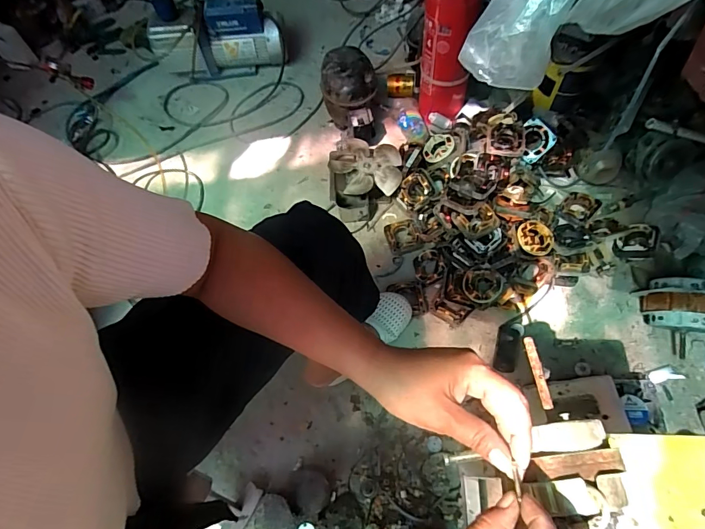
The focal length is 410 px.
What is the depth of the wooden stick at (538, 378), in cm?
37.7
